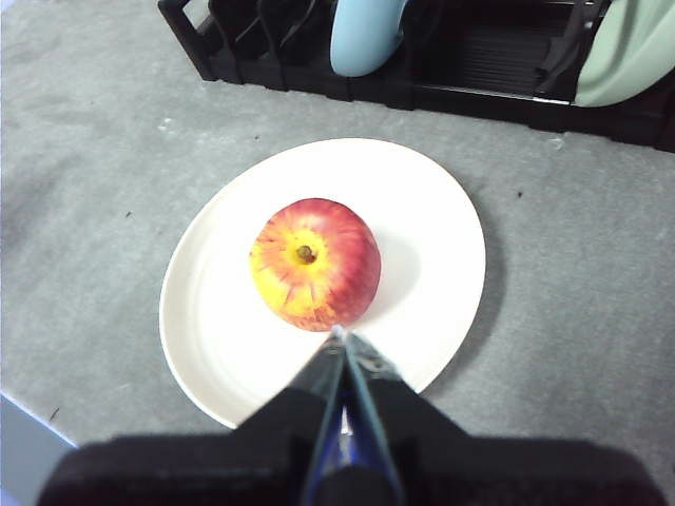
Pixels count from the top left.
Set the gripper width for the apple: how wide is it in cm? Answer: 7.0 cm
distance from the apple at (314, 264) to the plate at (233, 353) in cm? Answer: 8.9 cm
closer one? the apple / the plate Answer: The apple
